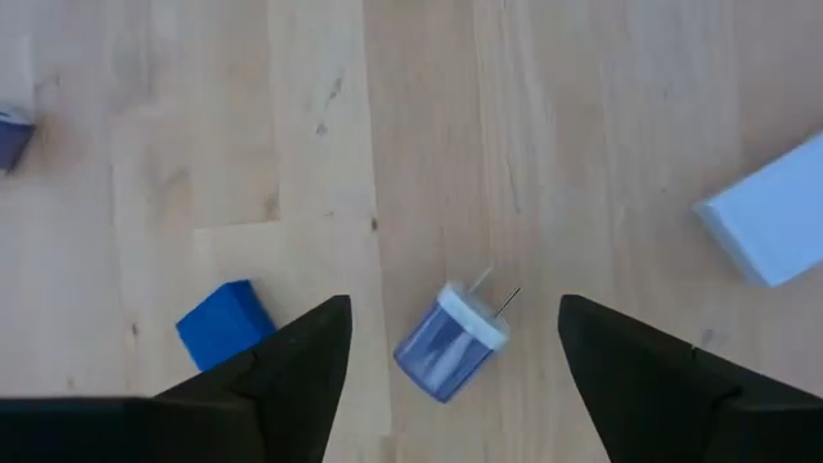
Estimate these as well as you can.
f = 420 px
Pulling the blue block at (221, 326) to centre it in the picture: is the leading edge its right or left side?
Right.
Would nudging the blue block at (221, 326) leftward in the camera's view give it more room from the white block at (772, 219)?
Yes.
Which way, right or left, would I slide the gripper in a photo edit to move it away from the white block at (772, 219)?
Left.
